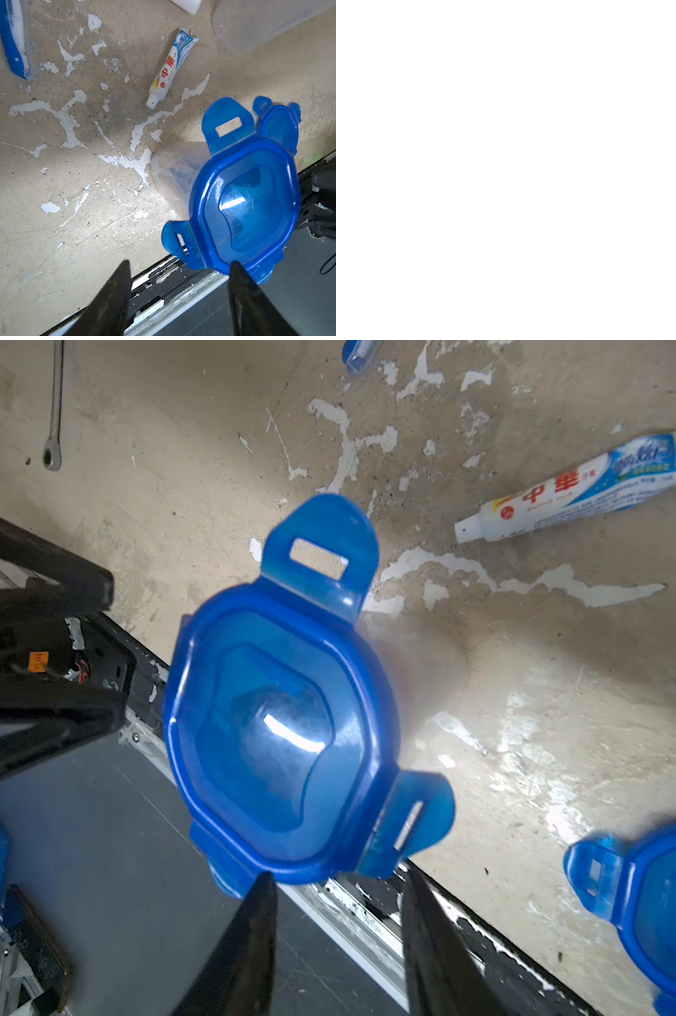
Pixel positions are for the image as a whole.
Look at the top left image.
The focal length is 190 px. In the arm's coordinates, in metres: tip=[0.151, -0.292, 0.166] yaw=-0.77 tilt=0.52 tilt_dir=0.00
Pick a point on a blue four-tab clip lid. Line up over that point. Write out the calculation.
Blue four-tab clip lid: at (247, 197)
Spot straight below the gripper: (167, 251)
Offset right in the picture ≈ 0.048 m
Offset up in the picture ≈ 0.030 m
Picture right, in the arm's axes = (cos(yaw), sin(yaw)) = (cos(-0.77), sin(-0.77)) = (0.718, -0.696)
Picture up, in the arm's axes = (-sin(yaw), cos(yaw)) = (0.696, 0.718)
Move = offset right · picture right + offset up · picture up = 0.048 · (0.718, -0.696) + 0.030 · (0.696, 0.718) = (0.055, -0.012) m
Goal = tip + move = (0.151, -0.292) + (0.055, -0.012) = (0.206, -0.304) m
Length of the move = √(0.055² + (-0.012)²) = 0.056 m
Lined up before moving (within 0.02 m)? 0.056 ≥ 0.02, so no
